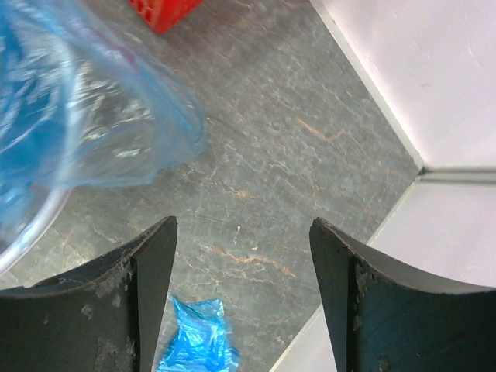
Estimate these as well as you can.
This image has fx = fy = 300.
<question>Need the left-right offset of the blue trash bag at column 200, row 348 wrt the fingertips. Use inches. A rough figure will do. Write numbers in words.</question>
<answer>Left by three inches</answer>
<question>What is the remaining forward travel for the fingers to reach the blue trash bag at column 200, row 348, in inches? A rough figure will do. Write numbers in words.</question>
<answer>One inch</answer>
